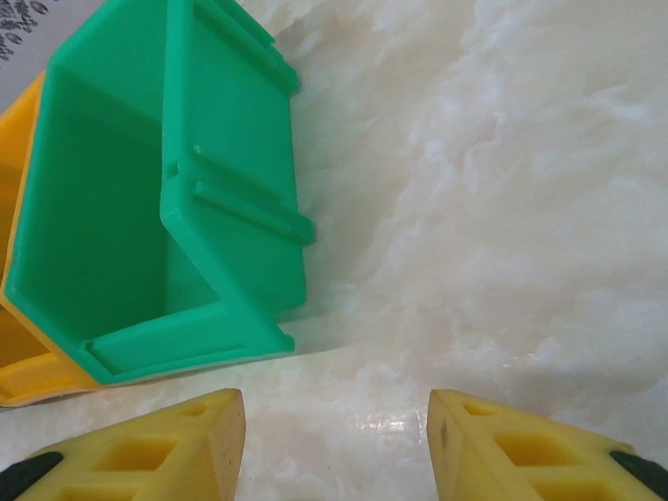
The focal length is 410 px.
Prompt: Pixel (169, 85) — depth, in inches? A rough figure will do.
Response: Somewhere near 6 in.

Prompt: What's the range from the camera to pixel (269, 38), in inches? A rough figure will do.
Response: I'd estimate 8 in.

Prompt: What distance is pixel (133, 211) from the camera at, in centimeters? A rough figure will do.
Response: Looks like 24 cm.

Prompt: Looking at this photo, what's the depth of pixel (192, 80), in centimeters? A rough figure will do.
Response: Roughly 15 cm from the viewpoint.

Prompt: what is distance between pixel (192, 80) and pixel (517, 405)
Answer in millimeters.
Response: roughly 159 mm

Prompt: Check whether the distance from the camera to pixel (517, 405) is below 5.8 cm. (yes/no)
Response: No.

